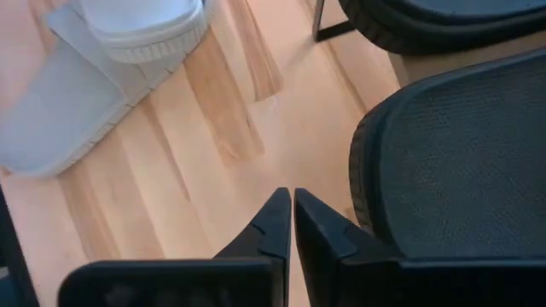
Input: Which one is more distant from the lens: the surface at (137, 71) or the surface at (19, 228)? Tell me briefly.
Output: The surface at (19, 228) is the farther one.
Input: Which one is more distant from the lens: the surface at (268, 234) or the surface at (117, 218)? Tell me briefly.
Output: The surface at (117, 218) is the farther one.
Input: Checking: how far is the surface at (137, 71) from the surface at (268, 234)? Tell me briefly.
Output: About 24.0 cm.
Input: Tell me how far into the scene the surface at (48, 101) sits, measured from the camera. Tell me briefly.
Output: 28.2 cm from the camera.
Input: Say the depth of the surface at (120, 94). Tell me briefly.
Output: It's roughly 26.8 cm from the lens.
